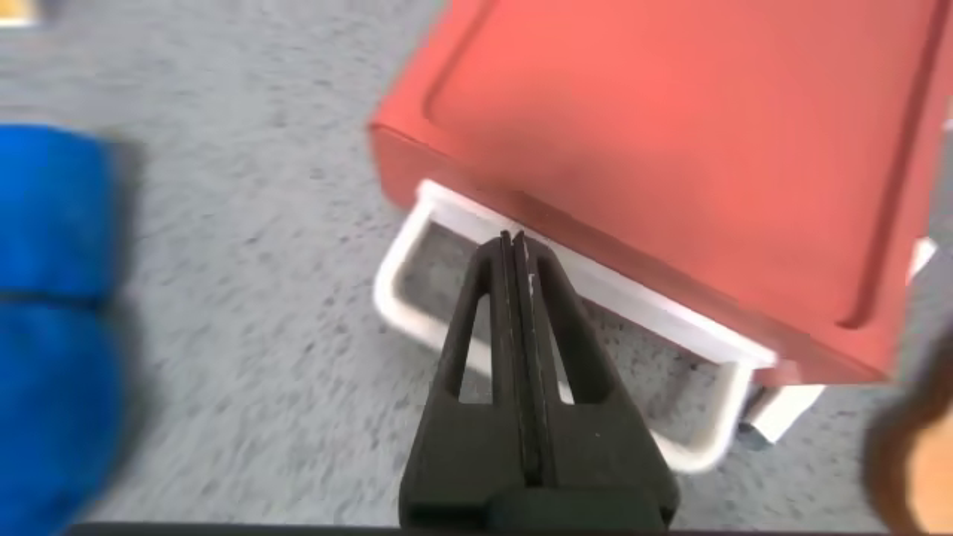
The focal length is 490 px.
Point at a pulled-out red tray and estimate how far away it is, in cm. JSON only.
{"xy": [700, 134], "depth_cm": 18.3}
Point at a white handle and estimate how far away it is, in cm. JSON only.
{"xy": [441, 207], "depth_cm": 19.4}
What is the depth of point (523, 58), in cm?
18.4
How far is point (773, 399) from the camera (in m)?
0.220
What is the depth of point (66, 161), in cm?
19.5
